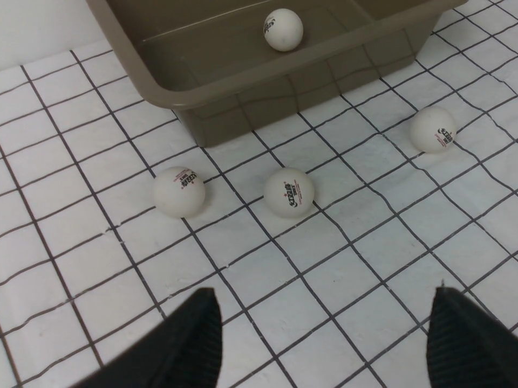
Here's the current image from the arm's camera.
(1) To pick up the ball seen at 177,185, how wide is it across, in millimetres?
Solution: around 39 mm
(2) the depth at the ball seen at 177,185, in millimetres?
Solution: around 365 mm
